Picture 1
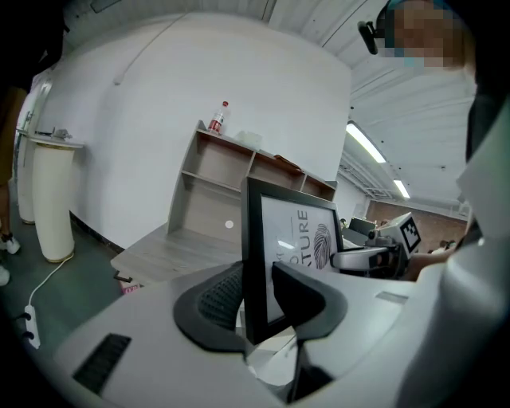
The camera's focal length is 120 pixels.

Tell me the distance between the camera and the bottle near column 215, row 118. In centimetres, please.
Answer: Maybe 54.6cm.
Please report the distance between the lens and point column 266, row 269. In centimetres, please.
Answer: It's roughly 10.8cm from the lens.
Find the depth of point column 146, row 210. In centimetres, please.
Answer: Estimated at 60.4cm.
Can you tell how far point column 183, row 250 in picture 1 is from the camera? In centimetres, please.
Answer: Looks like 47.9cm.
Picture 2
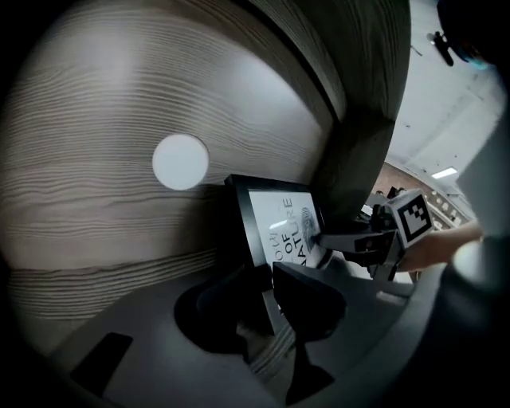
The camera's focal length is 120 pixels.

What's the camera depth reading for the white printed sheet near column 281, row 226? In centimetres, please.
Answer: 12.5cm or so.
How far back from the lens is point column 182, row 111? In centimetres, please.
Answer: Close to 6.8cm.
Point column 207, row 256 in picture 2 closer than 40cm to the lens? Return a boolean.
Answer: True
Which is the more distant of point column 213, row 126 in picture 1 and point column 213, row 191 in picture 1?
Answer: I'd go with point column 213, row 191 in picture 1.
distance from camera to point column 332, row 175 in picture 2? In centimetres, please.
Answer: Depth: 26.5cm.
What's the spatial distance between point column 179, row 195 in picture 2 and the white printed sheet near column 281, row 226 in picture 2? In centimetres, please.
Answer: approx 10.5cm
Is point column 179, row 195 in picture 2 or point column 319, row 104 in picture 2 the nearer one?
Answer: Point column 179, row 195 in picture 2 is nearer the lens.
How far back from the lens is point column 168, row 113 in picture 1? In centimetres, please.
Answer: Estimated at 55.1cm.
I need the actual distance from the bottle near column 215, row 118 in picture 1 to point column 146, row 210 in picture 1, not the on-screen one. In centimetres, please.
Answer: Estimated: 68.8cm.
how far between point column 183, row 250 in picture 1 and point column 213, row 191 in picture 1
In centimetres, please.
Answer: Best guess: 35.5cm.
